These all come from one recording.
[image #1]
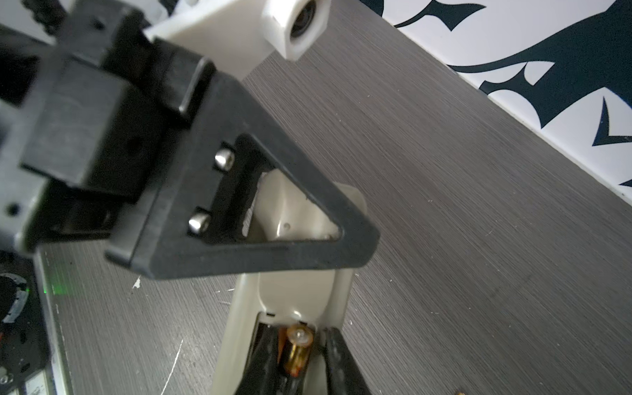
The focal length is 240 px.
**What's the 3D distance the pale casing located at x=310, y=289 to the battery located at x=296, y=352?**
22 mm

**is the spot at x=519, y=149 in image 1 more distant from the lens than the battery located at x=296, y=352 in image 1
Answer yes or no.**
yes

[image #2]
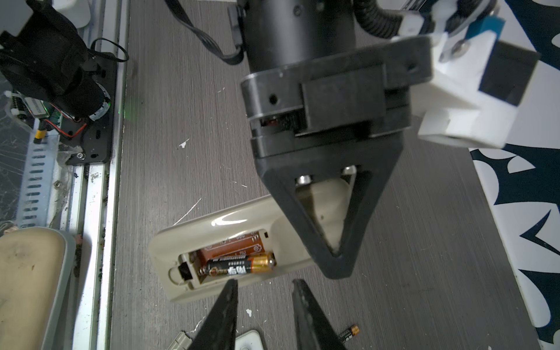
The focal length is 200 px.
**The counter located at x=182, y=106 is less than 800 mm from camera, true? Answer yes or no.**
yes

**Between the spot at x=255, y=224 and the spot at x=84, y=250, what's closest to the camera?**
the spot at x=255, y=224

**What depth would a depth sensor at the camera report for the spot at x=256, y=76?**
63 mm

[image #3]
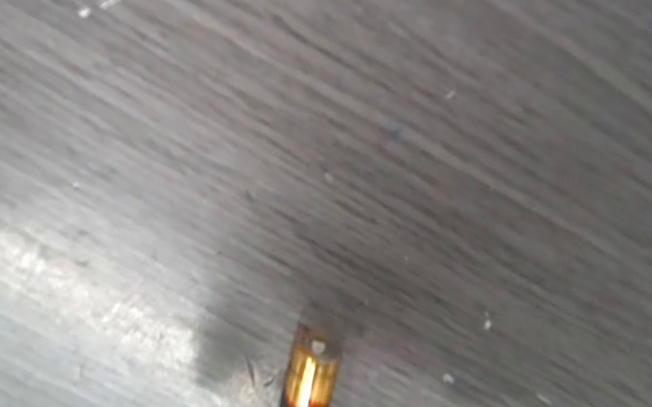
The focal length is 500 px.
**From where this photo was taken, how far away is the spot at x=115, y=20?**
93 mm

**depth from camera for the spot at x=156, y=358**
111 mm

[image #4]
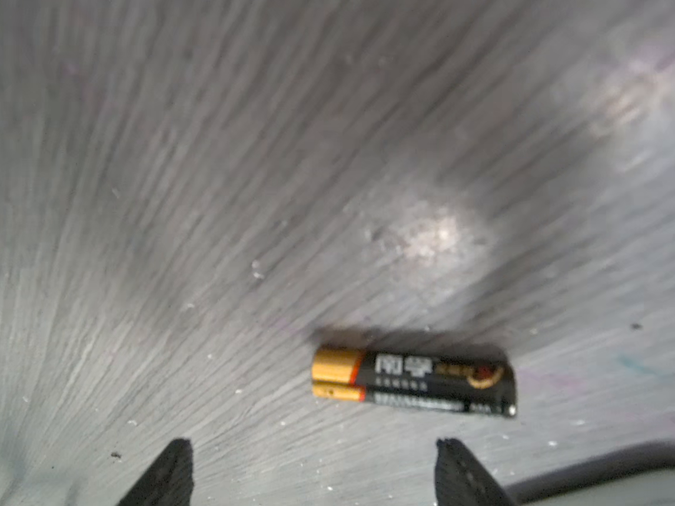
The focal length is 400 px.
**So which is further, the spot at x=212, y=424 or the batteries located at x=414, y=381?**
the spot at x=212, y=424

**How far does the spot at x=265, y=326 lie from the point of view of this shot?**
97 mm

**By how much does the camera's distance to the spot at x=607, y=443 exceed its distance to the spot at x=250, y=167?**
36 mm

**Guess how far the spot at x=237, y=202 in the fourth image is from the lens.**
72 mm

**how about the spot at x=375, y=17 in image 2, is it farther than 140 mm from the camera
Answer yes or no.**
no

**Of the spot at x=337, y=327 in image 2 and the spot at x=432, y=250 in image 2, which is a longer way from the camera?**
the spot at x=432, y=250 in image 2

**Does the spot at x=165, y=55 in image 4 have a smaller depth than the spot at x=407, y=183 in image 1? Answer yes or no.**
yes

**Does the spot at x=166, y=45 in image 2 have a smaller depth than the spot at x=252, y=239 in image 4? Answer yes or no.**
no

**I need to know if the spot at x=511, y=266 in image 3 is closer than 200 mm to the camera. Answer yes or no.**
yes

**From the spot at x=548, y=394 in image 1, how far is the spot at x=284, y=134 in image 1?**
380 mm

